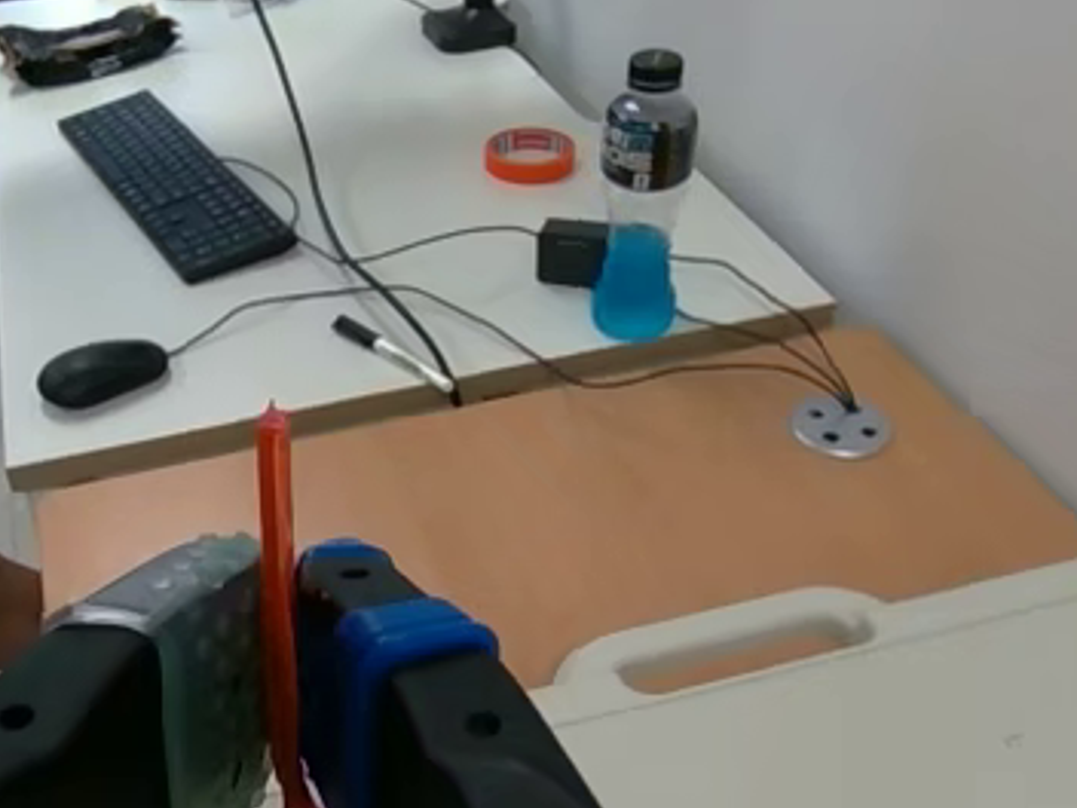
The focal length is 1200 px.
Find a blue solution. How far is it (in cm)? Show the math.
Position in the image: (637, 280)
Opposite edges: (636, 228), (636, 341)
Span in pixels = 341 - 228 = 113 px
Physical span ≈ 9.1 cm
Distance = focal length · physical span / span in pixels = 1200 · 9.1 / 113 = 96.6 cm
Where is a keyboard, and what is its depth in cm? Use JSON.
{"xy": [188, 203], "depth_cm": 115.6}
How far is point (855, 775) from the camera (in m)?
0.413
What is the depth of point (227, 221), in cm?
112.5
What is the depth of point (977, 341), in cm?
88.2
